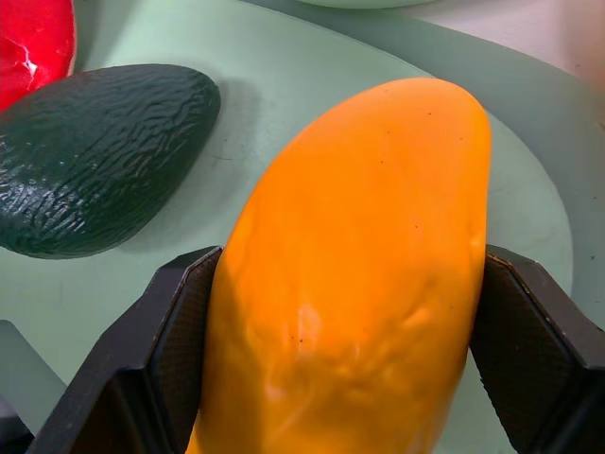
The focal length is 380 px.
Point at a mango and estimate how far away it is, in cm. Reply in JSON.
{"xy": [350, 275], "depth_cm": 6.5}
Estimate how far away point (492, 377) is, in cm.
7.6
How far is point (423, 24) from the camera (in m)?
0.137
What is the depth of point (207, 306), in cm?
8.0
